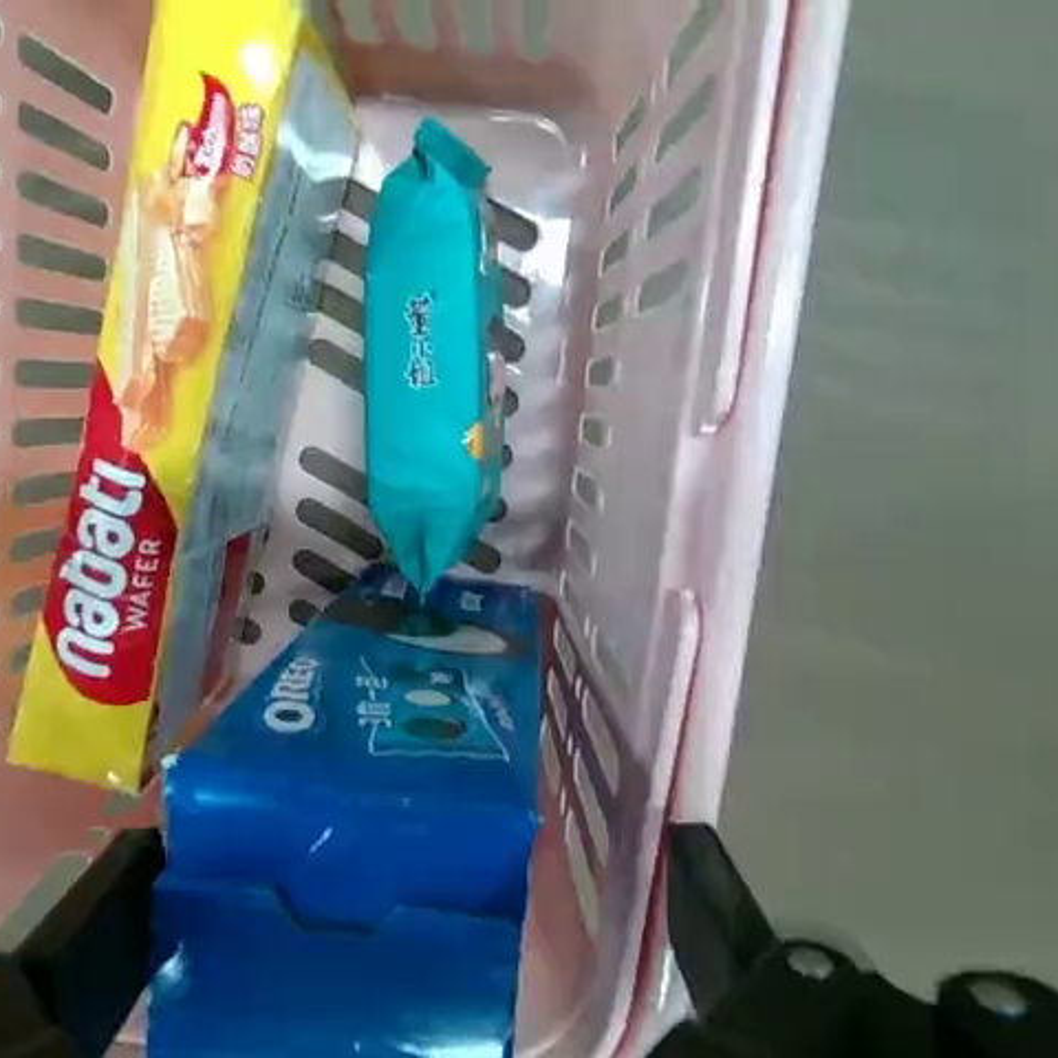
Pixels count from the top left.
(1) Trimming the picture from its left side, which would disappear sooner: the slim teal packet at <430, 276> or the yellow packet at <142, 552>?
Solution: The yellow packet
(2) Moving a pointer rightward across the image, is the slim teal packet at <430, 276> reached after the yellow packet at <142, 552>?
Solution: Yes
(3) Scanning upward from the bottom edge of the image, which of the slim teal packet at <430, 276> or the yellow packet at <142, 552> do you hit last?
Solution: The slim teal packet
